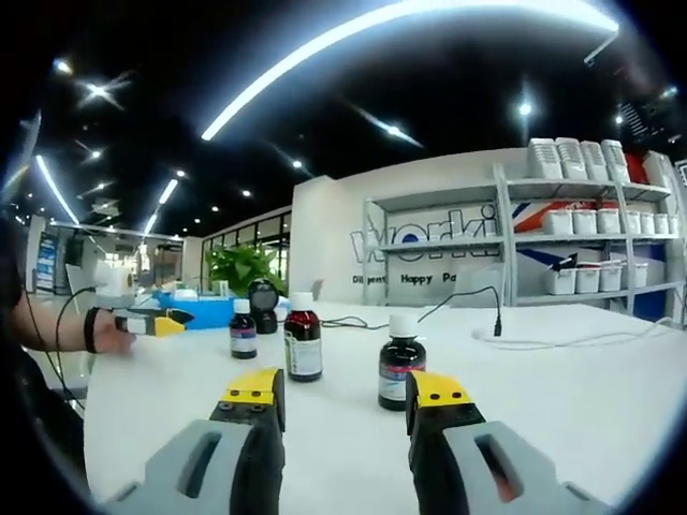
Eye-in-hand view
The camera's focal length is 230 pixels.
(1) What's nearer the camera in this picture, the dark bottle at (400,363) or the labelled bottle at (303,338)?
Solution: The dark bottle
(2) Need depth of the small bottle at (244,330) from the camera.
Solution: Roughly 330 millimeters
(3) So how far away from us is point (167,361) in this picture?
Solution: Roughly 247 millimeters
(4) Estimate the camera's range to point (398,417).
Solution: Roughly 177 millimeters
(5) Between the small bottle at (244,330) and the dark bottle at (400,363), what's the distance?
Solution: Roughly 259 millimeters
(6) Give an estimate of the distance between the labelled bottle at (303,338) and point (300,447).
Solution: Roughly 144 millimeters
